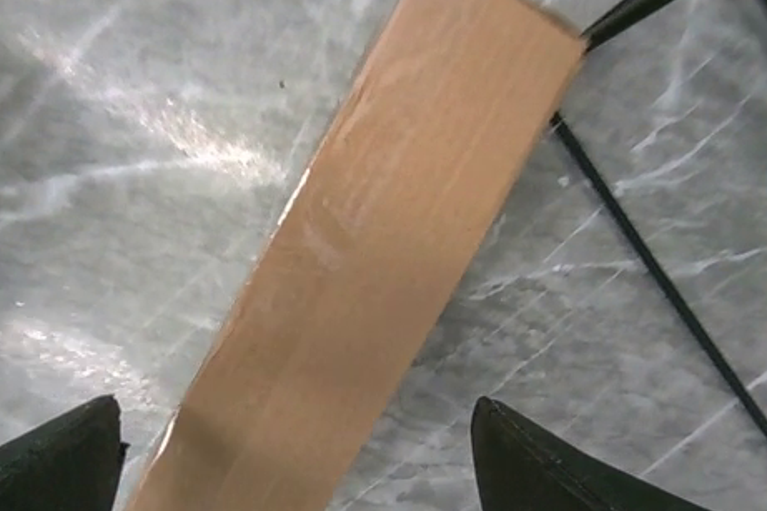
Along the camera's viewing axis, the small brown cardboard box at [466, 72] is 168 mm out.
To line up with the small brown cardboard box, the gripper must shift right.
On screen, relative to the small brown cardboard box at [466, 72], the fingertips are lower.
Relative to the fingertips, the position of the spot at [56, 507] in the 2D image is lower.
